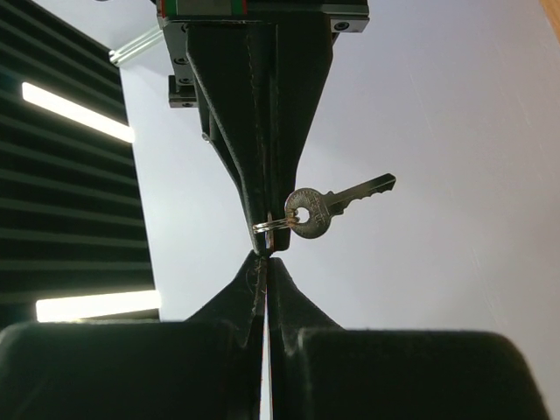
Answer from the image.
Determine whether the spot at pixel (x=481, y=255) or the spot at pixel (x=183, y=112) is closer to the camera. The spot at pixel (x=481, y=255)
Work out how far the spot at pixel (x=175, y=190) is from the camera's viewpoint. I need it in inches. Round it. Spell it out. Thirty-six inches
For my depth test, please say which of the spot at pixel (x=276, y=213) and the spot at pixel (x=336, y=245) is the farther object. The spot at pixel (x=336, y=245)
